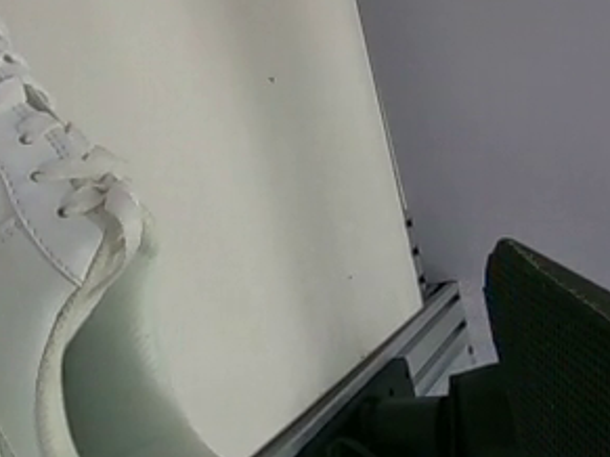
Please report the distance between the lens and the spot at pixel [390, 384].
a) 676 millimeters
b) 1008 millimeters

a

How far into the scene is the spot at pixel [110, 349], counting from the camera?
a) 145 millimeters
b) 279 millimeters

b

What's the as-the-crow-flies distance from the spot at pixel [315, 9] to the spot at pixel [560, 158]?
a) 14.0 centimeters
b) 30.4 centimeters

b

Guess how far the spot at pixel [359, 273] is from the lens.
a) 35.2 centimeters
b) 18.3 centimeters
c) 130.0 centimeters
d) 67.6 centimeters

d

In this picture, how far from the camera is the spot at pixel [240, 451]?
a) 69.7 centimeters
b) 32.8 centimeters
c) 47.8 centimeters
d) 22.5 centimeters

c

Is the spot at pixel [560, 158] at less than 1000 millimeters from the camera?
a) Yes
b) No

a

